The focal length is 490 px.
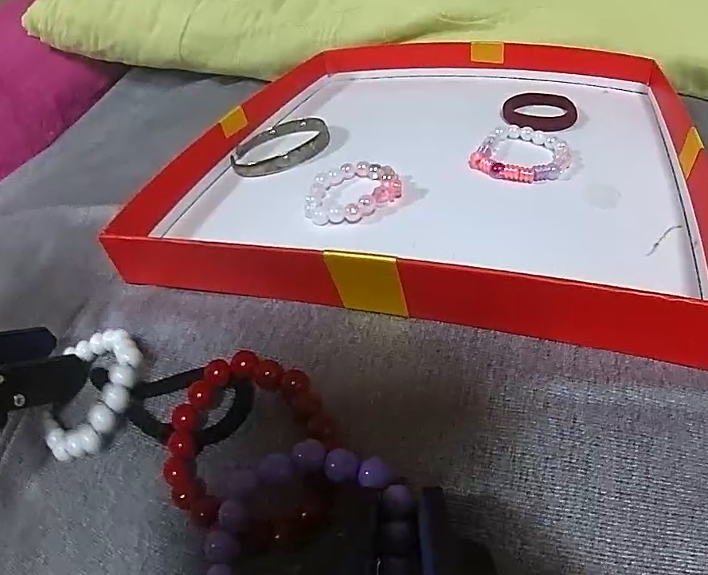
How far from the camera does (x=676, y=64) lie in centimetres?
29.7

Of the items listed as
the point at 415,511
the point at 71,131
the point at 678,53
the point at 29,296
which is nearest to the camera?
the point at 415,511

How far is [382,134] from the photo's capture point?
11.23 inches

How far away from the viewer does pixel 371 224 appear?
0.716 ft

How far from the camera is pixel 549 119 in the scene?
25.8cm

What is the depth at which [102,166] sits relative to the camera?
0.38 metres

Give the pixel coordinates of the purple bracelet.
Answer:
(304, 461)

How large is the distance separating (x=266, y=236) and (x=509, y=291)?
12.2 cm

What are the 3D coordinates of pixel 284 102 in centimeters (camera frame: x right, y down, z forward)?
(-5.3, -14.2, 35.1)

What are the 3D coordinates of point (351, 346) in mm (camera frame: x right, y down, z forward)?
(-1, 21, 170)

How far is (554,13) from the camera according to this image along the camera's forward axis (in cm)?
34.9

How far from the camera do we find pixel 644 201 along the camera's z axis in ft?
0.67

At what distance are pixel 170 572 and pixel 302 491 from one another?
0.05m

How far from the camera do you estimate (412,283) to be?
0.523ft

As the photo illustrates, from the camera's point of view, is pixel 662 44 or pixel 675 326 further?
pixel 662 44

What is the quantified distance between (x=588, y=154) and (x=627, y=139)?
38 millimetres

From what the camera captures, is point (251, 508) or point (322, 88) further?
point (322, 88)

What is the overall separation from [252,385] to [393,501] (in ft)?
0.22
